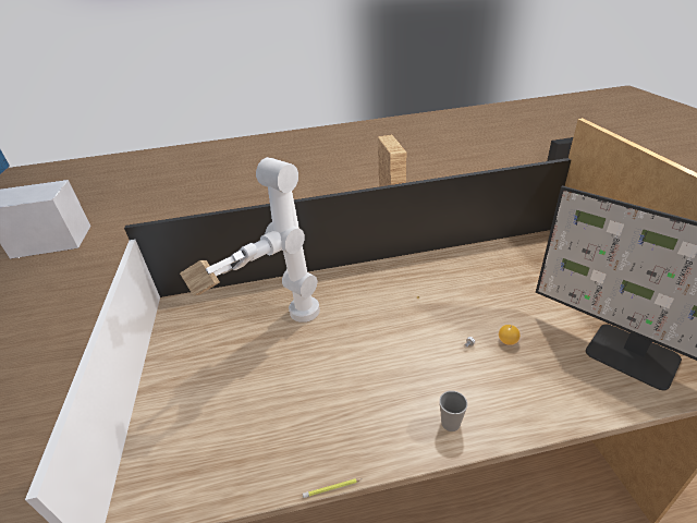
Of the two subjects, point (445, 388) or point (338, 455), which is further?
point (445, 388)

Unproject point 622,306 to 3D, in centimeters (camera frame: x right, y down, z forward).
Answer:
(78.1, 12.9, 123.1)

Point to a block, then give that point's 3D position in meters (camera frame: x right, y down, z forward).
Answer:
[198, 278], at (-0.382, 0.043, 1.101)

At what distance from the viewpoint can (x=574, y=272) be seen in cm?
128.5

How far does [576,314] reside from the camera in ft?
4.72

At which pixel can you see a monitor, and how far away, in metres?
(626, 281), 1.188 metres

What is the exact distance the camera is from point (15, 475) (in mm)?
1891

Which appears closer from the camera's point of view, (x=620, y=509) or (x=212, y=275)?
(x=212, y=275)

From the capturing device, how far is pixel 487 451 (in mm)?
1078

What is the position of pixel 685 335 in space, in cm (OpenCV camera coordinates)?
(89.5, 19.5, 114.5)

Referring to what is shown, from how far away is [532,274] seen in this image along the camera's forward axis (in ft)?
5.33

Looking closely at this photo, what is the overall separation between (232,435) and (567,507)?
1.32 metres

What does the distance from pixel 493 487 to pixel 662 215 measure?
1.22 m

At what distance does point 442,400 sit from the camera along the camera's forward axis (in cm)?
112.2

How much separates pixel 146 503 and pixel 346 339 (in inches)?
27.33

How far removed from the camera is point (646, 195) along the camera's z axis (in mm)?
1351

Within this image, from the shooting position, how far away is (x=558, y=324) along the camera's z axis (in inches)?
55.50

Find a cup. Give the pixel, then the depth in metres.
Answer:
(452, 405), 1.145 metres

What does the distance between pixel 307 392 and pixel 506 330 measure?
2.077 ft

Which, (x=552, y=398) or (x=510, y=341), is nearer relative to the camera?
(x=552, y=398)
